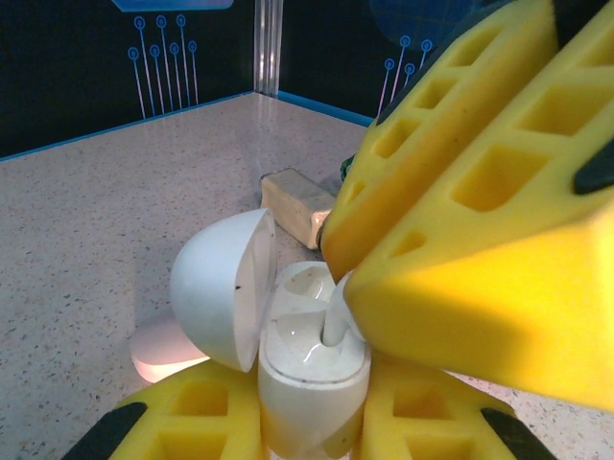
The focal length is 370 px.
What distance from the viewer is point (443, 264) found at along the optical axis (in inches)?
1.82

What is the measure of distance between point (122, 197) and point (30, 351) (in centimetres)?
18.7

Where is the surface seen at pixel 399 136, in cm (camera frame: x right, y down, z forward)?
(2.0, -2.0, 8.0)

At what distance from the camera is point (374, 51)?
2.096 feet

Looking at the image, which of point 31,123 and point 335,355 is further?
point 31,123

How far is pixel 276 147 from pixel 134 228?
244mm

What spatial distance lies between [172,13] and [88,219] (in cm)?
39.0

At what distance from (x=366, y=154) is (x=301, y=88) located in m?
0.724

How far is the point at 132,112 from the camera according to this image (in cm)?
57.5

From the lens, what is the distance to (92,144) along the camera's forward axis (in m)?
0.478

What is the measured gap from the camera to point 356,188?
0.078m

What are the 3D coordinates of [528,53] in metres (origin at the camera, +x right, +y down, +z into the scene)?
(0.039, -0.031, 0.065)

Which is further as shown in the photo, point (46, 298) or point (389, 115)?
point (46, 298)

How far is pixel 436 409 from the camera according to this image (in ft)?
0.212

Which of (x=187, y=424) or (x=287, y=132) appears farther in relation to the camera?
(x=287, y=132)

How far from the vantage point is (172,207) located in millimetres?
378

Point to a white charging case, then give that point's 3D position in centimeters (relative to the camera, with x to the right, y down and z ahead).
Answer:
(312, 384), at (0.1, 2.4, 5.8)

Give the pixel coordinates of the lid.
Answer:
[219, 287]

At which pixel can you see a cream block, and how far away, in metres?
(298, 201), 0.330 metres

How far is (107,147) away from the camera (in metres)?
0.475
